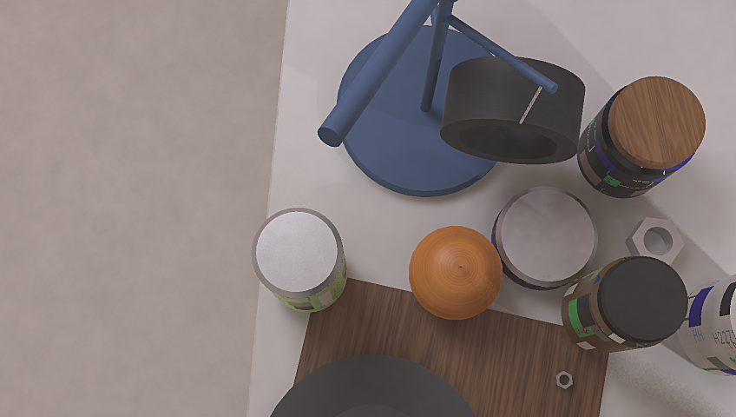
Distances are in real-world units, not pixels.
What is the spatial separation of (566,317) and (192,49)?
974mm

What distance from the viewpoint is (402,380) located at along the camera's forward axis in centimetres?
68.3

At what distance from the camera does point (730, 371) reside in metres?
0.654

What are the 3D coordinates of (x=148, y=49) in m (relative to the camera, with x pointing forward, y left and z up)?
(1.454, 0.382, 0.278)

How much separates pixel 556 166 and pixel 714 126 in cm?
14.7

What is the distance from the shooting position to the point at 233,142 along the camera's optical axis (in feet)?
4.654

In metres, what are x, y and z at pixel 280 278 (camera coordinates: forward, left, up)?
(0.591, 0.062, -0.050)

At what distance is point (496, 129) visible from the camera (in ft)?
2.211

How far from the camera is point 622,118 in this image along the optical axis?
0.636 metres

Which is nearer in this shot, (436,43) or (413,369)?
(436,43)

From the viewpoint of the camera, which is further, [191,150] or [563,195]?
[191,150]

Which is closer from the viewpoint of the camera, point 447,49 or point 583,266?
point 583,266

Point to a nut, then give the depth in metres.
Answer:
(661, 229), 0.711 metres

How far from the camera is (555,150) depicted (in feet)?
2.094

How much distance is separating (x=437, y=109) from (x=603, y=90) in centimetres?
15.4

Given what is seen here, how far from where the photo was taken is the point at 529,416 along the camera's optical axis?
2.262 ft

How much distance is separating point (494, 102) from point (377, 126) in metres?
0.163

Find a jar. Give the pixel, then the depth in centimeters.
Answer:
(625,306), 58.6 centimeters

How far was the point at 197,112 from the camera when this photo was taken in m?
1.430
